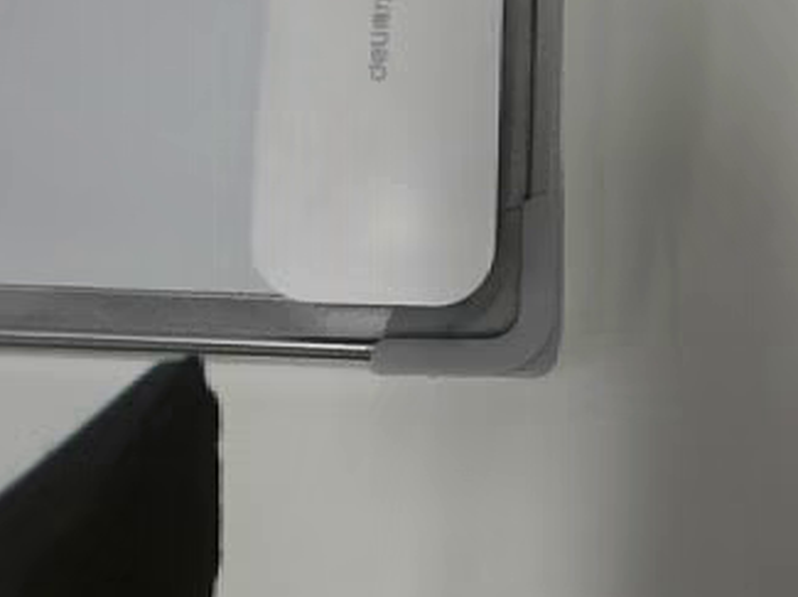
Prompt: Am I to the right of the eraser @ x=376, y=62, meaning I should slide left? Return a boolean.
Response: True

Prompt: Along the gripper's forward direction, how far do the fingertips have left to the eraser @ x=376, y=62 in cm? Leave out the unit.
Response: 19.1

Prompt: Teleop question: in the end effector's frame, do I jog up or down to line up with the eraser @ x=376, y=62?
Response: down

